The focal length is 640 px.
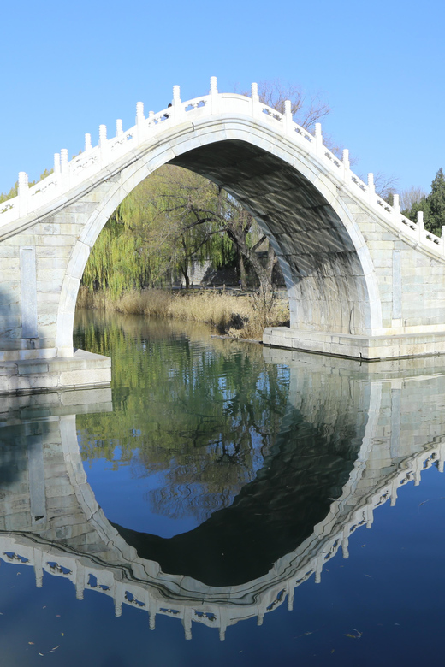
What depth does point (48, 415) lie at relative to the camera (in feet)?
31.1

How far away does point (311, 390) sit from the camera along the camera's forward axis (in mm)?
11312

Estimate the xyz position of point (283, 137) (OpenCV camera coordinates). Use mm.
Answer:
(1304, -4185, 13625)

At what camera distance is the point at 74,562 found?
4.82 m

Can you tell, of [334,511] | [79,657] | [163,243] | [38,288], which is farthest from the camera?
[163,243]

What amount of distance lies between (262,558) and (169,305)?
2405 centimetres

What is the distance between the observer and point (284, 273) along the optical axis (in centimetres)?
1806

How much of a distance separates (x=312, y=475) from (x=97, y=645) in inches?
135

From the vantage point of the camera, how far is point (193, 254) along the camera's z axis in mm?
32344

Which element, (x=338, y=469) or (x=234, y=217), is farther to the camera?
(x=234, y=217)

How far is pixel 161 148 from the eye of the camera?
12156mm

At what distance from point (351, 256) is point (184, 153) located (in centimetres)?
455

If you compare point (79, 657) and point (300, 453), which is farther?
point (300, 453)

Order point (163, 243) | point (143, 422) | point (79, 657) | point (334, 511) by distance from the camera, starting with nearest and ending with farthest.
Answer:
point (79, 657)
point (334, 511)
point (143, 422)
point (163, 243)

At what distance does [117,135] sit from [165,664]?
1004 cm

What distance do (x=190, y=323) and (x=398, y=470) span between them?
19390mm

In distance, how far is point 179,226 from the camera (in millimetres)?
26922

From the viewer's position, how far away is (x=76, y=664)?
11.8ft

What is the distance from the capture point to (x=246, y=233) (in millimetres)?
27266

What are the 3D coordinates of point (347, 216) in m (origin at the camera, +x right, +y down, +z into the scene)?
(2.83, -2.65, 14.52)

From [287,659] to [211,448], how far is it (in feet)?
14.0

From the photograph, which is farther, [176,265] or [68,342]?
[176,265]

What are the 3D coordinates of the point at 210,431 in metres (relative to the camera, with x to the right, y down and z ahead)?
(-0.16, 1.33, 8.71)
